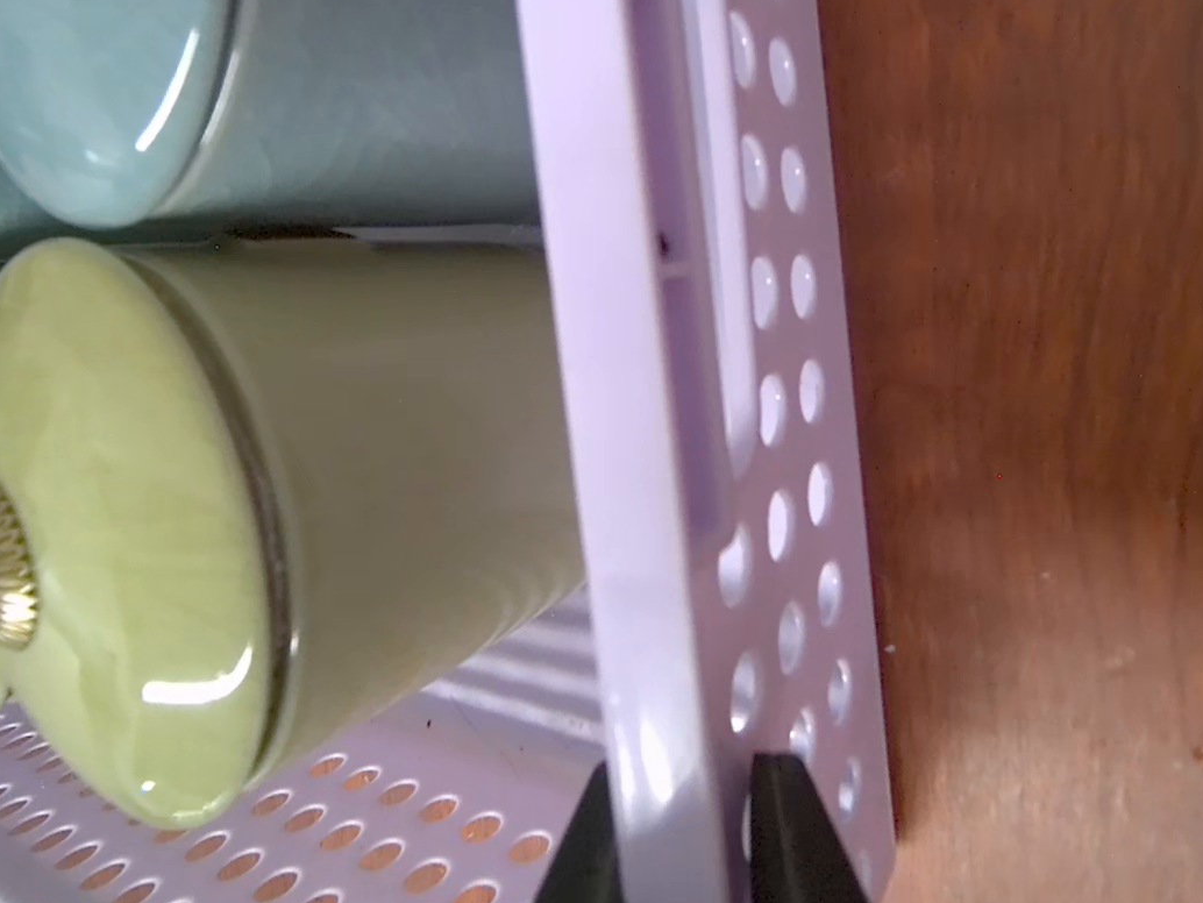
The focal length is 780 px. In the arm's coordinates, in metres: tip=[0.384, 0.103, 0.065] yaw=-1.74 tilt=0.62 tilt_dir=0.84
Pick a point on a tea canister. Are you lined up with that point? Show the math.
Tea canister: pixel (257, 517)
Going straight down, the gripper lands at: (801, 710)
Gap right in the image ≈ -0.056 m
Gap up in the image ≈ 0.030 m
Image right, in the arm's axes = (cos(yaw), sin(yaw)) = (cos(-1.74), sin(-1.74)) = (-0.168, -0.986)
Image up, in the arm's axes = (-sin(yaw), cos(yaw)) = (0.986, -0.168)
Move = gap right × image right + gap up × image up = -0.056 × (-0.168, -0.986) + 0.030 × (0.986, -0.168) = (0.039, 0.050) m
Goal = tip + move = (0.384, 0.103) + (0.039, 0.050) = (0.423, 0.153) m
Length of the move = √(0.039² + 0.050²) = 0.063 m
Lined up (within 0.02 m)? 0.063 ≥ 0.02, so no
